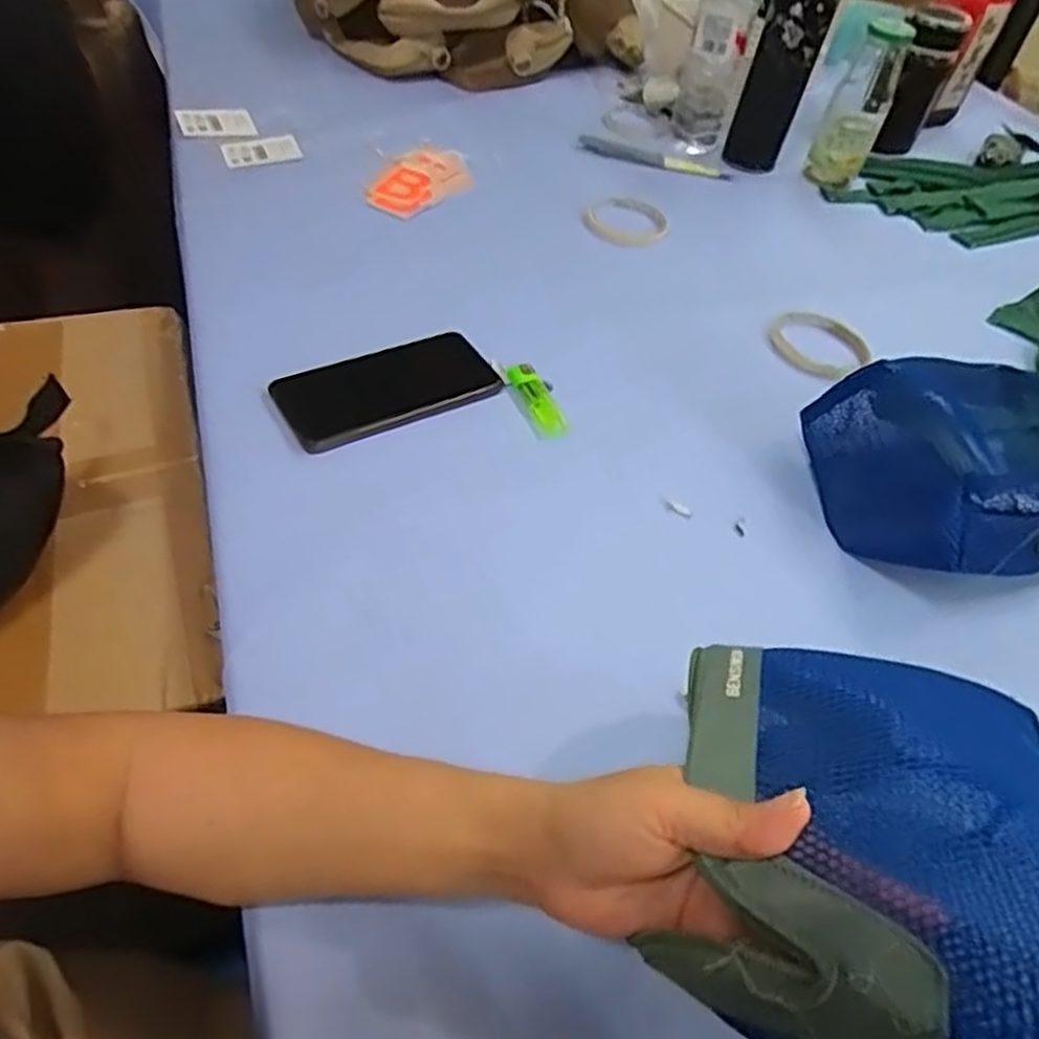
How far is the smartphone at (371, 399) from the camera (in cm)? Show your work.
Opposite edges: (285, 422), (482, 356)
Real size across the view ≈ 16.2 cm
Apparent size = sqrt((482 - 285)^2 + (422 - 356)^2) = 208 px
Focal length ≈ 760 px
Distance from the camera = focal length * real size / apparent size = 760 * 16.2 / 208 = 59.2 cm
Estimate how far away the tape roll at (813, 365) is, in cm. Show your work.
Opposite edges: (769, 322), (868, 363)
Real size across the view ≈ 9.9 cm
Apparent size = sqrt((868 - 769)^2 + (363 - 322)^2) = 107 px
Distance from the camera = focal length * real size / apparent size = 760 * 9.9 / 107 = 70.3 cm
